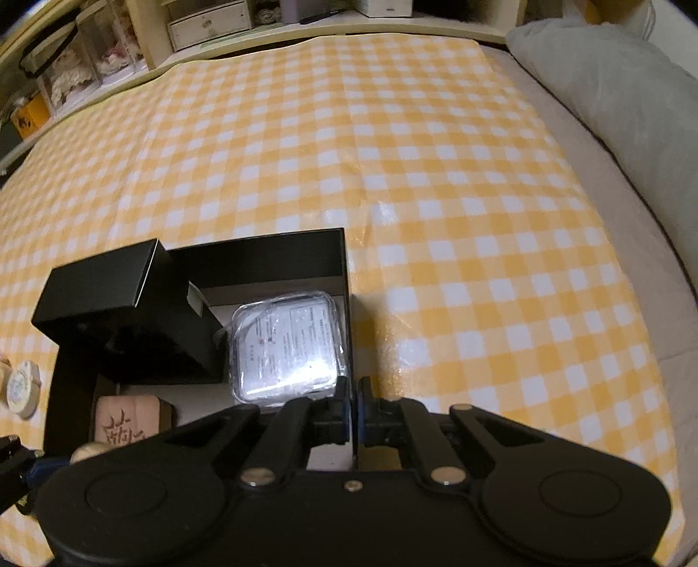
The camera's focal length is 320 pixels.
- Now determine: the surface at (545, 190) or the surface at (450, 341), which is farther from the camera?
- Probably the surface at (545, 190).
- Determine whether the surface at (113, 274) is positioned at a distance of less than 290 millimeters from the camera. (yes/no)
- Yes.
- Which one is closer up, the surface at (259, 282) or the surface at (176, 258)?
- That would be the surface at (176, 258).
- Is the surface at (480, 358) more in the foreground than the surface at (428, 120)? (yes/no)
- Yes.
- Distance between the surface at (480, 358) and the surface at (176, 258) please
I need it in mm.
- Estimated: 221 millimeters.
